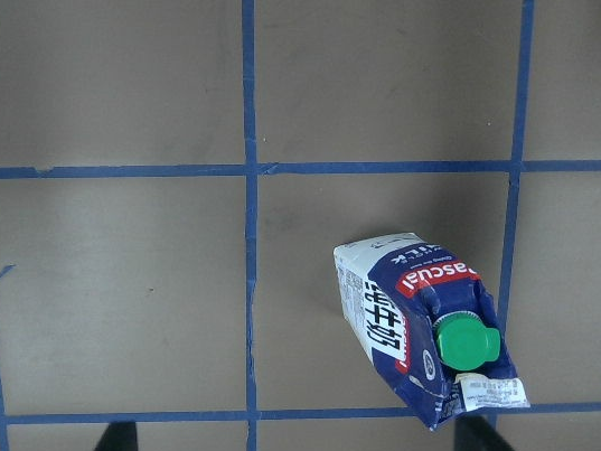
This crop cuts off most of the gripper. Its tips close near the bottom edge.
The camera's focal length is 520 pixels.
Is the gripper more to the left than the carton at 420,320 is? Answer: Yes.
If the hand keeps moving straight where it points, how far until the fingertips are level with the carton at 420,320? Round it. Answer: Roughly 14 centimeters.
